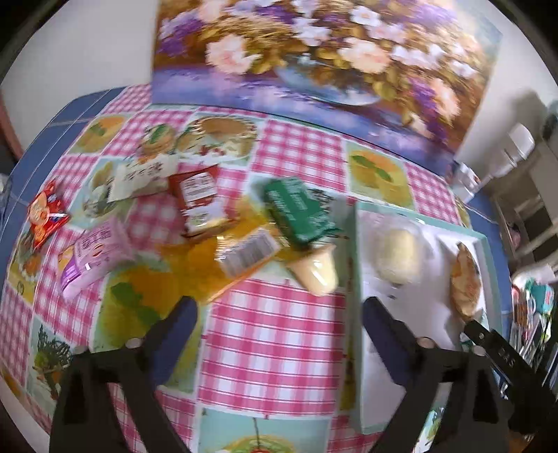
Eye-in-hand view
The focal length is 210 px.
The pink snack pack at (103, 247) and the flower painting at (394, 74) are 42.8cm apart.
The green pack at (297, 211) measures 4.7cm across.
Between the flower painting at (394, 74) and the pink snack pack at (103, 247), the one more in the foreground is the pink snack pack.
